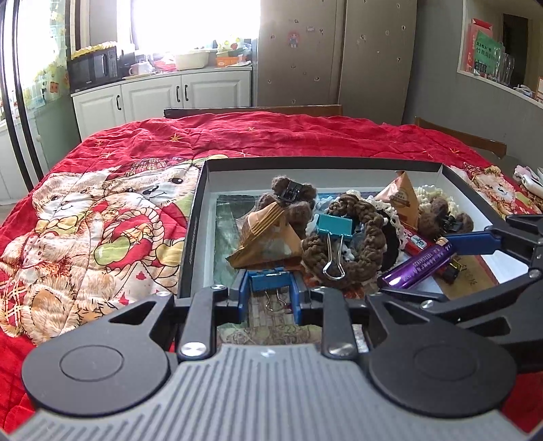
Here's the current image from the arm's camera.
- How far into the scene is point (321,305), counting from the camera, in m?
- 0.10 m
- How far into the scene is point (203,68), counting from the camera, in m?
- 1.47 m
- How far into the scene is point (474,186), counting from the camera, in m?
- 0.33 m
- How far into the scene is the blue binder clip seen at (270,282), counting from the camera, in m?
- 0.13 m
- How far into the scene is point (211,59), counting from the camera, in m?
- 1.53 m
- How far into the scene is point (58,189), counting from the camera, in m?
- 0.27 m
